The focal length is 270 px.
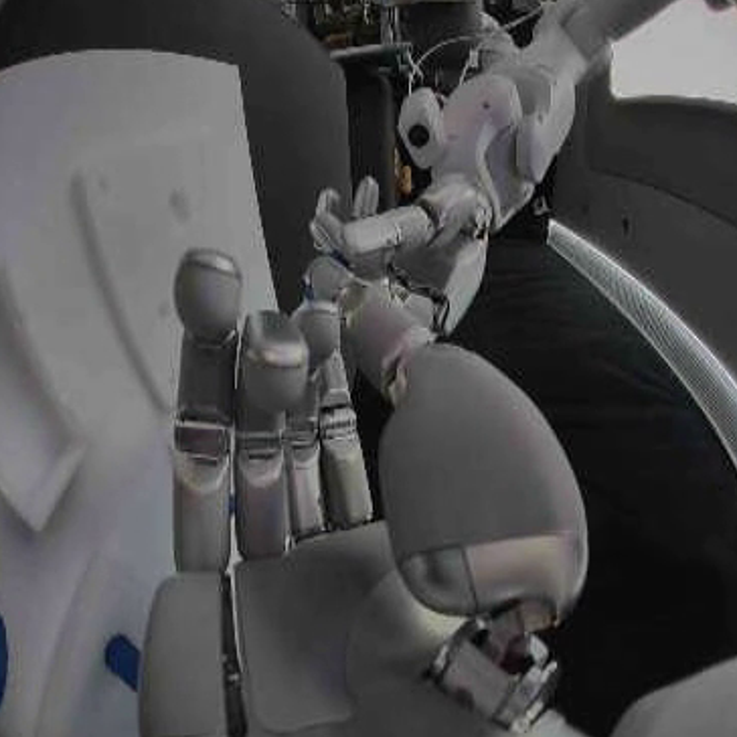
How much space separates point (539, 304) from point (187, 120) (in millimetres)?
2058

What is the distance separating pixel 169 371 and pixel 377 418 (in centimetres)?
97.7

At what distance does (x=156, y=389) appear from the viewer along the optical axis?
0.405 ft

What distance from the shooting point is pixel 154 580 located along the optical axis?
111 millimetres

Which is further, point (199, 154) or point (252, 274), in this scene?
point (252, 274)

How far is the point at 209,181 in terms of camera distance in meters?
0.148

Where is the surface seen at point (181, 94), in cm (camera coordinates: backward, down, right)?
(-10.6, -12.8, -11.0)

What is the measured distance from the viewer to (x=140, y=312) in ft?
0.357

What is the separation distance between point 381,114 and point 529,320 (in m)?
1.286

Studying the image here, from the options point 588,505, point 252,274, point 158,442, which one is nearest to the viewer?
point 158,442

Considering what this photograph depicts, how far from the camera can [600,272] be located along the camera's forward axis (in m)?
1.809

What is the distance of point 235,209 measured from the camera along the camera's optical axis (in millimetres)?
183

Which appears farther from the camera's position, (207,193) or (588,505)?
(588,505)

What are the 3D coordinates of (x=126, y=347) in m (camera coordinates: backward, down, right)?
(-0.102, -0.008, -0.117)

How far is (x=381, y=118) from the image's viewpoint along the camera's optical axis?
0.896 m

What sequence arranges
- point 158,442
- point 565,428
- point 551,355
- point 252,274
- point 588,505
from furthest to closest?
point 551,355
point 565,428
point 588,505
point 252,274
point 158,442

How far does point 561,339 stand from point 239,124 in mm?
1752

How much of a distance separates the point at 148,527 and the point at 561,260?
10.390 ft

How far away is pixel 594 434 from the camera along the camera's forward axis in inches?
36.51

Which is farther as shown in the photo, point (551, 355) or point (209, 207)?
point (551, 355)

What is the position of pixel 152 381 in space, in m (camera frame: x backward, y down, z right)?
(-0.120, 0.006, -0.116)

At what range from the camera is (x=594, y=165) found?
1.574 metres

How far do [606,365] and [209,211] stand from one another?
5.867ft
